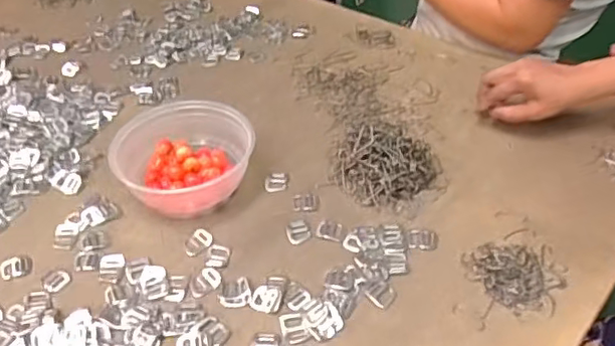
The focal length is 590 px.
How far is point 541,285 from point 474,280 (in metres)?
0.063

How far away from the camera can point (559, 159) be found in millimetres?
742

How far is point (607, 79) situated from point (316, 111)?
362mm

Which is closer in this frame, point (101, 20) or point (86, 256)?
point (86, 256)

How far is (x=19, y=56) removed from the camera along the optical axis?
0.996 metres

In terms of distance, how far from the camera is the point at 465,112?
0.813 meters

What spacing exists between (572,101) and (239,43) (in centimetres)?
52.5

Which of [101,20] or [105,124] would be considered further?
[101,20]

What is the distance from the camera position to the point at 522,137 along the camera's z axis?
779 millimetres

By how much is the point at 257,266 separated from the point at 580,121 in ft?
1.565

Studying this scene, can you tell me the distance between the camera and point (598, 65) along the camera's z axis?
71.0 centimetres

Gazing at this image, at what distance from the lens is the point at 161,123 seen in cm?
71.7

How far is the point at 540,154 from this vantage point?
75.1 cm

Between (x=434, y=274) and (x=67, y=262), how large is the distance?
397mm

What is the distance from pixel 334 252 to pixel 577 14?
1.909 feet

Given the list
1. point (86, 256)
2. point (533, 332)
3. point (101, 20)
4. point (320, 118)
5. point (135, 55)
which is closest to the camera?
point (533, 332)

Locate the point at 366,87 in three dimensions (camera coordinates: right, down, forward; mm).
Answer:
(86, -127, 881)

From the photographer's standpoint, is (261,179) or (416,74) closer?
(261,179)

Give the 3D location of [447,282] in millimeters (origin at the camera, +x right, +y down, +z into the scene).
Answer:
(142, 111, 604)

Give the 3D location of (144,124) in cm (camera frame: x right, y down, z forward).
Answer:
(-19.9, -5.9, 70.4)

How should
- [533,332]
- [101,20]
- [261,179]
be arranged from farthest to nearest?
[101,20] > [261,179] > [533,332]

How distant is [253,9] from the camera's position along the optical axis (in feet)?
3.515

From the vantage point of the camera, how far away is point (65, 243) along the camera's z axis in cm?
65.6
